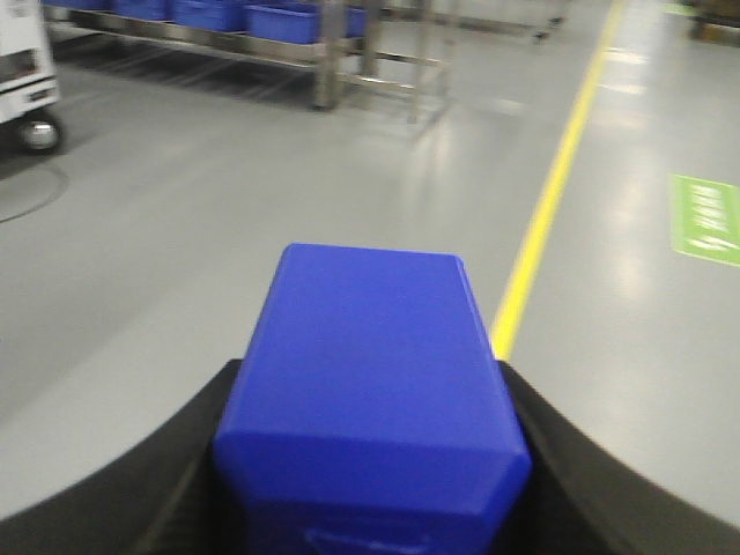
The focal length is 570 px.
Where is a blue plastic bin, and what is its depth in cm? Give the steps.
Location: (371, 380)
Endpoints: (229, 399), (510, 399)
Size in the image = 510 - 229 = 281 px
Physical size ≈ 4.4 cm
Depth = focal length × physical size / size in the image = 570 × 4.4 / 281 = 8.9 cm
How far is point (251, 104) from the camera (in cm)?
319.5
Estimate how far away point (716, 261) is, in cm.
205.9
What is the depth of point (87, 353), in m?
1.511
